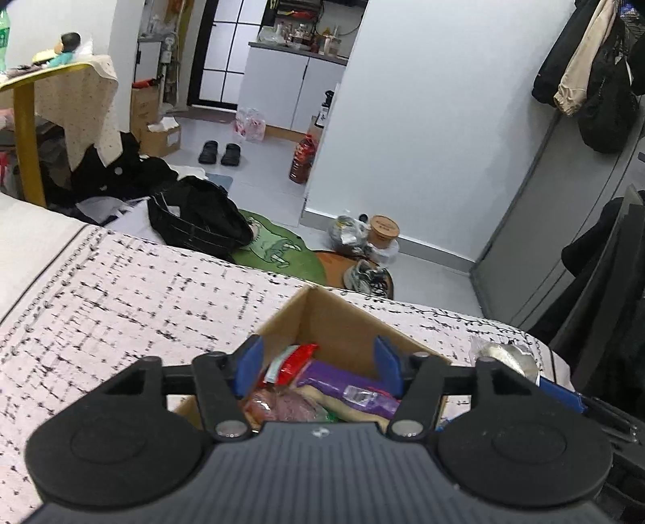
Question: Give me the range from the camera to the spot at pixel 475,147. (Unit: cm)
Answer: ~109.0cm

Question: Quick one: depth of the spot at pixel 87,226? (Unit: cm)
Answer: ~37.6cm

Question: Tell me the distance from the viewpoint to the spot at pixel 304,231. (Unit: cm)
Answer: ~136.4cm

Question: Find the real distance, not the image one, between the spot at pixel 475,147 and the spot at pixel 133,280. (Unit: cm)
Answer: ~130.2cm

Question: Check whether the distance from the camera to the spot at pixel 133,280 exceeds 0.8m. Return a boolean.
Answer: false

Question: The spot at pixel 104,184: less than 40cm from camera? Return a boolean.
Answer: false

